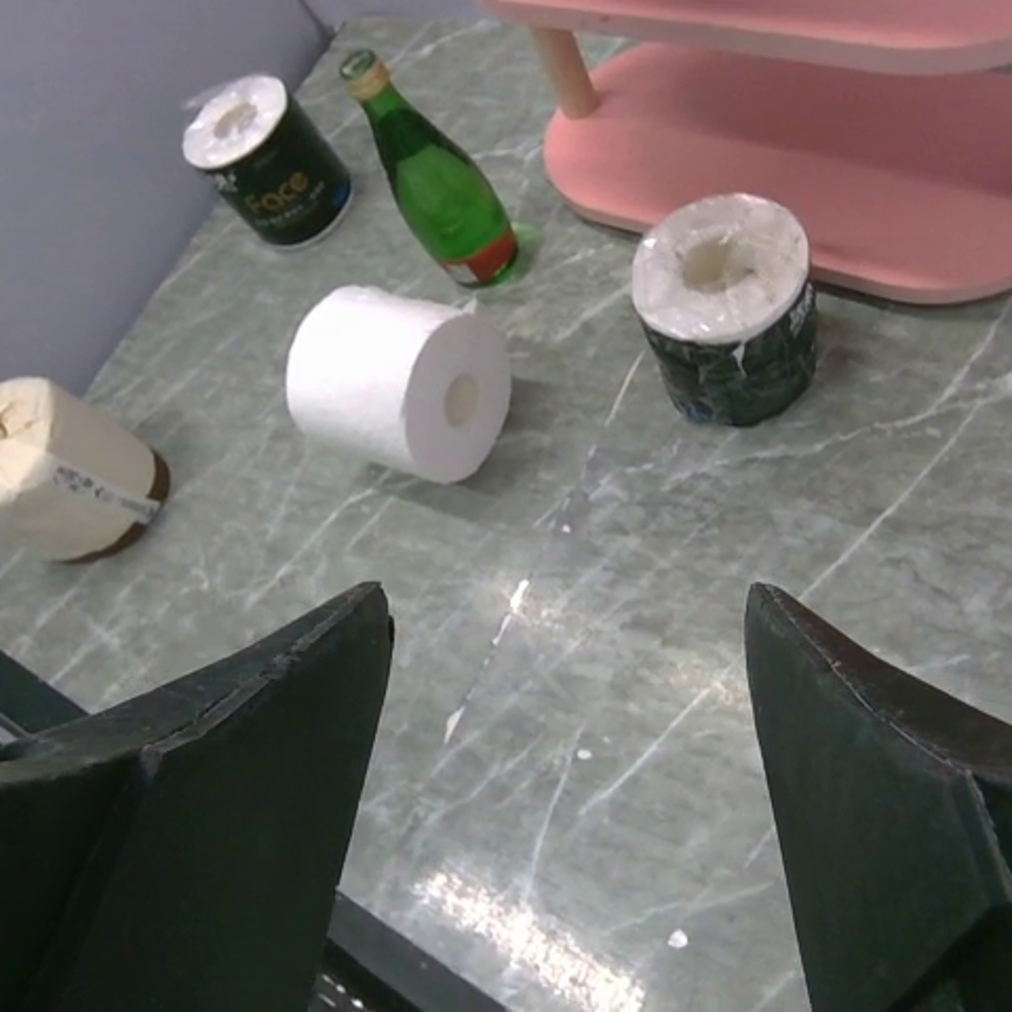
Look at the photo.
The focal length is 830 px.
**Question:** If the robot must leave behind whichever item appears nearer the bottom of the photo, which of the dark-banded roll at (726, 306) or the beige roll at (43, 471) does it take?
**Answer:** The dark-banded roll

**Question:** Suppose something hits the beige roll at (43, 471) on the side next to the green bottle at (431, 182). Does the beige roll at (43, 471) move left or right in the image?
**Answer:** Left

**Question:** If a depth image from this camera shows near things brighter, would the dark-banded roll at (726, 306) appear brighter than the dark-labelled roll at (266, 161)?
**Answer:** Yes

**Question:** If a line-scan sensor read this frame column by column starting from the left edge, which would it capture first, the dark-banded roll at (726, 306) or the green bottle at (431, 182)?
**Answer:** The green bottle

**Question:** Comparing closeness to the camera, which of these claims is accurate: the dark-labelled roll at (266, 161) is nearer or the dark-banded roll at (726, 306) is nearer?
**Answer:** The dark-banded roll is nearer

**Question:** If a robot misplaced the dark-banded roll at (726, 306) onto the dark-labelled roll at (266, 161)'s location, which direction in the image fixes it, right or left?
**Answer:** Right

